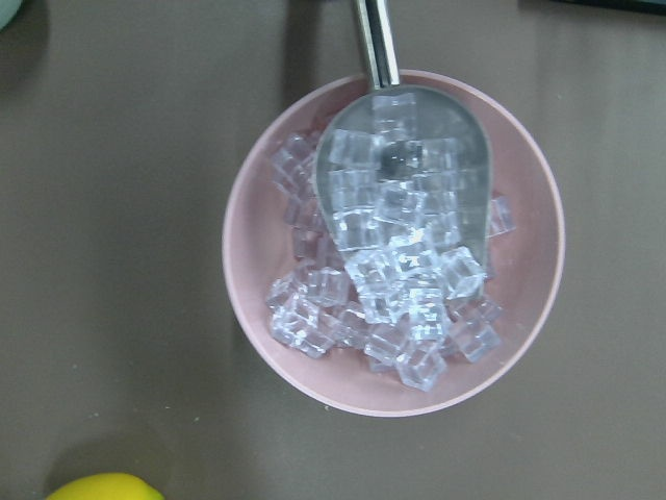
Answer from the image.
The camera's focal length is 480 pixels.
Which sits further from the lens, the surface at <426, 356> or the surface at <605, 77>? Answer in JSON.
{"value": "surface at <605, 77>"}
The surface at <539, 59> from the surface at <276, 355>, distance? Answer in m. Answer in JSON.
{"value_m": 0.305}
Camera distance of the surface at <276, 355>? Answer in m. Answer in JSON.
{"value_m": 0.282}
What depth does the camera see the surface at <539, 59> at? Answer in m. Answer in JSON.
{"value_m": 0.380}
Along the viewing direction, how far away is the surface at <310, 171>? Answer in m. Answer in JSON.
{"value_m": 0.304}
Is the distance from the camera to the surface at <7, 255> greater than the distance to the surface at <370, 323>? Answer in JSON.
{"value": true}
